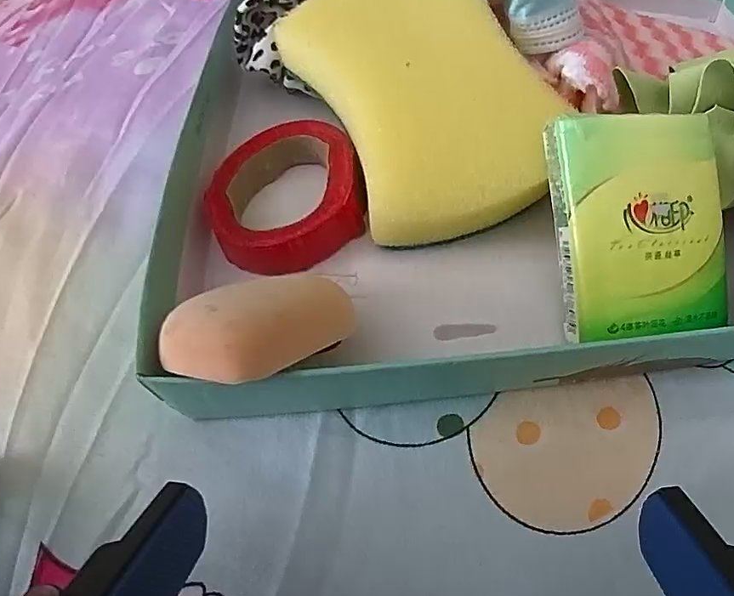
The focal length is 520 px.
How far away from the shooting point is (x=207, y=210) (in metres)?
0.169

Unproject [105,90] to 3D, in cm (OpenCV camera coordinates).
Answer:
(-14.6, -11.6, 24.8)

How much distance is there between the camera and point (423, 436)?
5.45 inches

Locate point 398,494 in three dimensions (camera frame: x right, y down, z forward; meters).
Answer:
(0.008, 0.051, 0.131)

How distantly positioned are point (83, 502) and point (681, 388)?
0.185 m

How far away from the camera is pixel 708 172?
0.118 m

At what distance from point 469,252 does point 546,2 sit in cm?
9.1

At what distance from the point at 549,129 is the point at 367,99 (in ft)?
0.181

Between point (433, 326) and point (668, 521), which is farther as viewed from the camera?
point (433, 326)

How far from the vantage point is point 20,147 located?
231 millimetres

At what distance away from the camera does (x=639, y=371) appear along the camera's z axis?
137 millimetres

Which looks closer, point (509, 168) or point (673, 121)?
point (673, 121)

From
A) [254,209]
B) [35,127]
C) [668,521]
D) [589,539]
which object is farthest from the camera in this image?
[35,127]

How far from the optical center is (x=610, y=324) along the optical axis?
126 millimetres

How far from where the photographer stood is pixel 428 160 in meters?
0.146

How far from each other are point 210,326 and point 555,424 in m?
0.094

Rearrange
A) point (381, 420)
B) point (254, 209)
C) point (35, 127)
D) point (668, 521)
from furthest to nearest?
1. point (35, 127)
2. point (254, 209)
3. point (381, 420)
4. point (668, 521)

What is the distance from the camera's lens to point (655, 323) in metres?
0.124

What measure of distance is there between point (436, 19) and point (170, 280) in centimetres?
11.8

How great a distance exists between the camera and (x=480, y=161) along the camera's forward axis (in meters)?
0.144

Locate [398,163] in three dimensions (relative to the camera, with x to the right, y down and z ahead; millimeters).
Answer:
(9, -39, 147)

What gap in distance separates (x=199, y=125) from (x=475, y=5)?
0.108m
